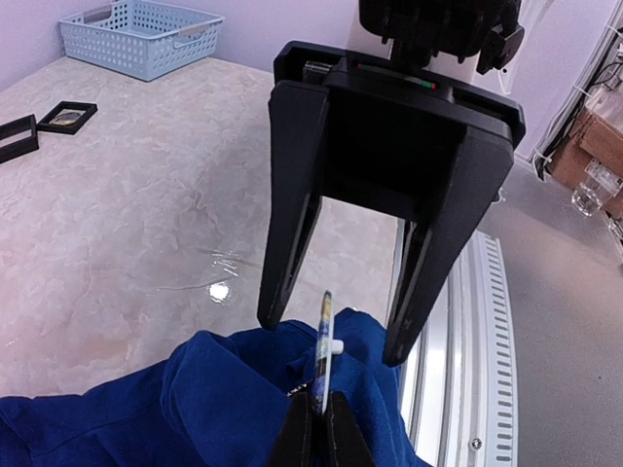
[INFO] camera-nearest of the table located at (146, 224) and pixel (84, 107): The table located at (146, 224)
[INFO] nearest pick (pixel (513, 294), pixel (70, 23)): Pixel (513, 294)
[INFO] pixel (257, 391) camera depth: 135 mm
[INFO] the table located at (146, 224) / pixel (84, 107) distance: 263 mm
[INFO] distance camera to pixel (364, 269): 330 mm
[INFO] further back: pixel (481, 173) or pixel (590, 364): Pixel (590, 364)
